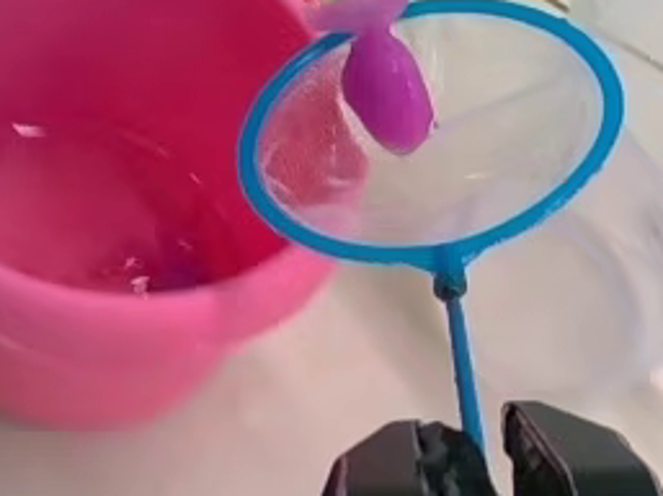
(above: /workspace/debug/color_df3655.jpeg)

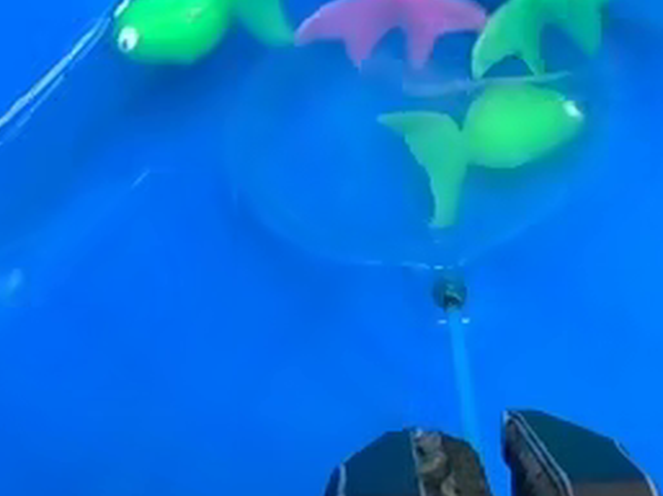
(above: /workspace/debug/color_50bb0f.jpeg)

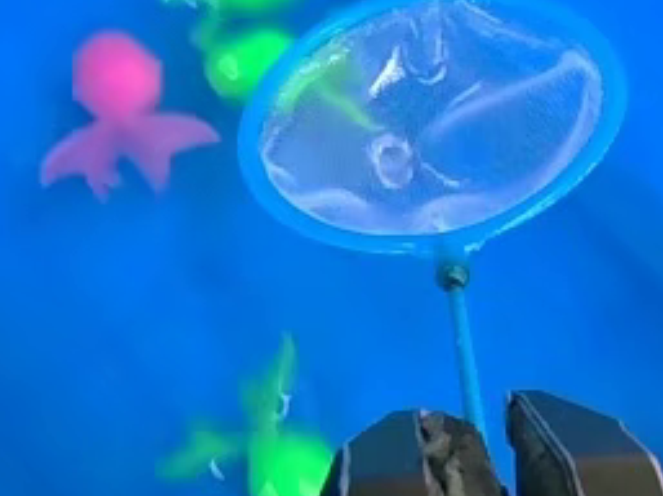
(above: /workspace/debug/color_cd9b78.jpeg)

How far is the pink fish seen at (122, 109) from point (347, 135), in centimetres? 5.3 centimetres
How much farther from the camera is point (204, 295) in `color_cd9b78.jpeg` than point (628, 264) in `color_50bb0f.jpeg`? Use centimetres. 4.4 centimetres
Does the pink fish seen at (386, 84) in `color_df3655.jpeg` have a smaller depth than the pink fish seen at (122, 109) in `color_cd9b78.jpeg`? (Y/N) Y
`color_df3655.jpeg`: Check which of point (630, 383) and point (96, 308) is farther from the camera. Point (630, 383)
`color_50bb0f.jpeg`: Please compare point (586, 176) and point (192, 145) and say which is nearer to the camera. Point (586, 176)
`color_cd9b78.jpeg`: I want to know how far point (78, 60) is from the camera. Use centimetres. 22.6 centimetres
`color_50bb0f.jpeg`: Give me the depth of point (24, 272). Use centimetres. 19.9 centimetres
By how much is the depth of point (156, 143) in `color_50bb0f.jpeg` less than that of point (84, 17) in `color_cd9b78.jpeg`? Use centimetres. 3.2 centimetres
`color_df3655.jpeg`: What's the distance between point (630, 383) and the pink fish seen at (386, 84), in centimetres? 15.4 centimetres
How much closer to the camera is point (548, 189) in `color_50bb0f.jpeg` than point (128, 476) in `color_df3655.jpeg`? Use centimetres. 6.9 centimetres
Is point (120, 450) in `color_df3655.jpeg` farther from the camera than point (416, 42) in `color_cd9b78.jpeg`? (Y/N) Y
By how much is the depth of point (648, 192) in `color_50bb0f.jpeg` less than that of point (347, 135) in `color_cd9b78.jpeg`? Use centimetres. 2.9 centimetres
